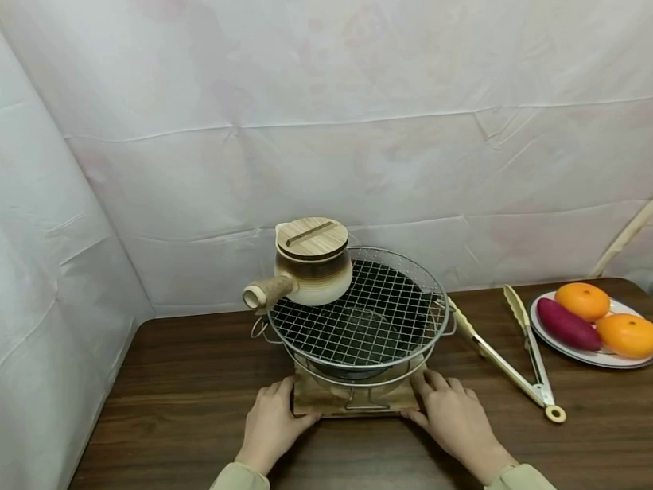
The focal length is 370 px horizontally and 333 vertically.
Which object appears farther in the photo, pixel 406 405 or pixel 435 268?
pixel 435 268

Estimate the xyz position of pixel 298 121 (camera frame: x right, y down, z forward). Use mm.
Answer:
(-39, -187, 497)

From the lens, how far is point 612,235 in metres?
0.702

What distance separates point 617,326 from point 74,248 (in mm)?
846

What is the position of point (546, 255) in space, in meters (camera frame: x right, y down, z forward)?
(0.395, 0.021, 0.722)

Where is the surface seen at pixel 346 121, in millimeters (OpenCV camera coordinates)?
(26, -184, 500)

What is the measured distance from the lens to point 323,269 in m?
0.525

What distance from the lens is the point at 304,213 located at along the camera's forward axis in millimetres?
601

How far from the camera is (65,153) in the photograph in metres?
0.463

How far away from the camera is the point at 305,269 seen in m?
0.520

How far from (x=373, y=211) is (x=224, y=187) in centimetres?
24.3

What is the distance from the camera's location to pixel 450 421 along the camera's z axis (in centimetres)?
48.6

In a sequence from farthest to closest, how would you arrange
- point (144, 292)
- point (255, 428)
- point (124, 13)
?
point (144, 292)
point (255, 428)
point (124, 13)

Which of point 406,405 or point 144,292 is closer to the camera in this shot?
point 406,405

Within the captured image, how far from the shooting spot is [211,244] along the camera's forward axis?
64.2cm

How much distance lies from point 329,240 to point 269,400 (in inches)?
10.37

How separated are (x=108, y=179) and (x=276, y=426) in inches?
18.32

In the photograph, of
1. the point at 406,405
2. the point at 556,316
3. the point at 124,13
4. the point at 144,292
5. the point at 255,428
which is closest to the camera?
the point at 124,13

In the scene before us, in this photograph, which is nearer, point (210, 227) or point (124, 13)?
point (124, 13)

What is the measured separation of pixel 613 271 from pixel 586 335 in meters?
0.218

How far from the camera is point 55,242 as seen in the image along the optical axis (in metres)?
0.502

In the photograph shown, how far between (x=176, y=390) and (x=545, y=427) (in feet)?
1.858

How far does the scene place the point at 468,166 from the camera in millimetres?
571
